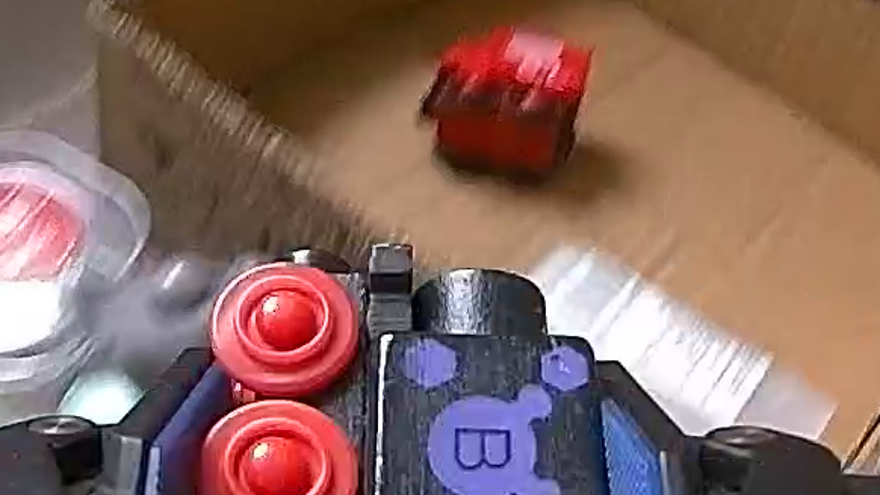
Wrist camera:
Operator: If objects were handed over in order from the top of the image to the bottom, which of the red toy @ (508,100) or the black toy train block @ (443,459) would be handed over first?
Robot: the red toy
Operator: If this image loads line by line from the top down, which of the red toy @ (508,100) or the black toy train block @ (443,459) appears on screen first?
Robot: the red toy
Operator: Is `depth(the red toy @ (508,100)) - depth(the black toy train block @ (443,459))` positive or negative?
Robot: positive
